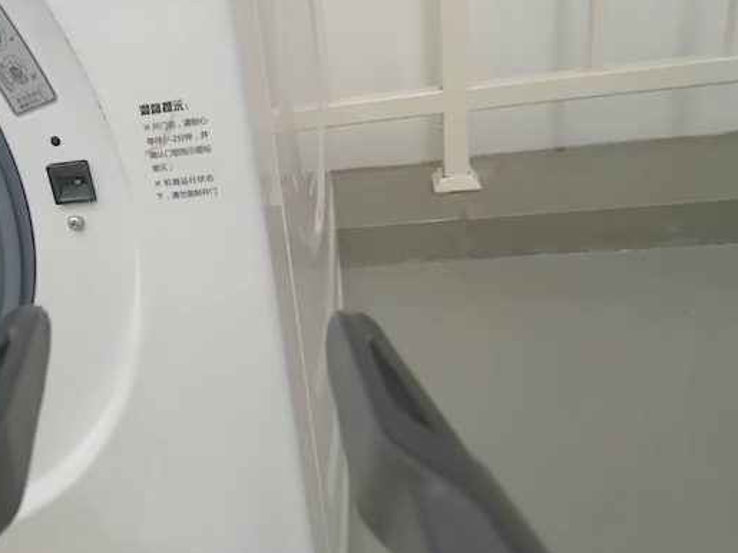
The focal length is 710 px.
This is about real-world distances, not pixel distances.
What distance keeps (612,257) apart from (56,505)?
908 mm

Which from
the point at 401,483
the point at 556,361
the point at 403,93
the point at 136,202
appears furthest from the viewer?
the point at 403,93

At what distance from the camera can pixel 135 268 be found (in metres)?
0.337

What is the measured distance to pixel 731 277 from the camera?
1055mm

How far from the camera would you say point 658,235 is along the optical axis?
3.774 feet

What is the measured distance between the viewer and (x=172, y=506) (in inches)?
15.41

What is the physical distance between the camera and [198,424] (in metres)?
0.364

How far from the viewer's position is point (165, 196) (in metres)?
0.303

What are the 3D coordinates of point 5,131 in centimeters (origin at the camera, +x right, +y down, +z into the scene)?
(-16.9, -6.8, 30.2)

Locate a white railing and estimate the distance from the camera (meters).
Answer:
(599, 70), 1.139 meters

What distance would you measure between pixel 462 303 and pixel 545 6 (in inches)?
17.88

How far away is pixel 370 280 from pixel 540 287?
227 mm

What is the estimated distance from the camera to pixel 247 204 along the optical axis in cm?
30.6

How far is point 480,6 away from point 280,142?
0.850 meters

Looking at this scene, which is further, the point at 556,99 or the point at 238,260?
the point at 556,99

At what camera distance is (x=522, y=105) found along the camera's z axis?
121.2cm

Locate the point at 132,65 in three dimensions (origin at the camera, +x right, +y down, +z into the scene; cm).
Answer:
(-9.4, -8.7, 27.3)

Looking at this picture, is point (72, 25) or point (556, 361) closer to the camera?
point (72, 25)
